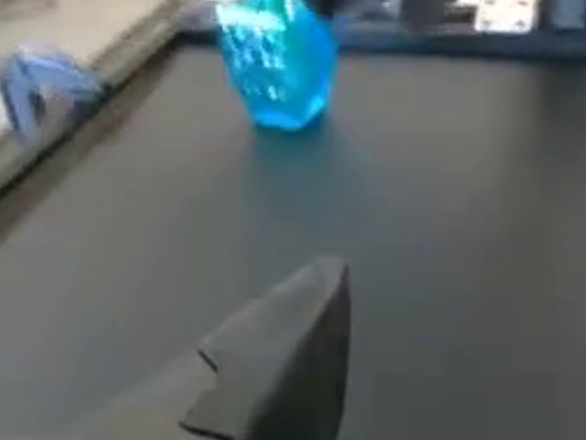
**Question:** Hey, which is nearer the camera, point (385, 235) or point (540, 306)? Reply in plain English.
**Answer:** It's point (540, 306).

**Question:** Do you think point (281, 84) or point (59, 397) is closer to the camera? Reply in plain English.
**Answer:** Pretty sure it's point (59, 397).

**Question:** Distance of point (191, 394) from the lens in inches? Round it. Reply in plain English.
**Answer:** Depth: 3 inches.

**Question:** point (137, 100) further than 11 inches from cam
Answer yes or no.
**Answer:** yes

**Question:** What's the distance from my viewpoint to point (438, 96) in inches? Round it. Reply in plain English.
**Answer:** 23 inches from the camera.

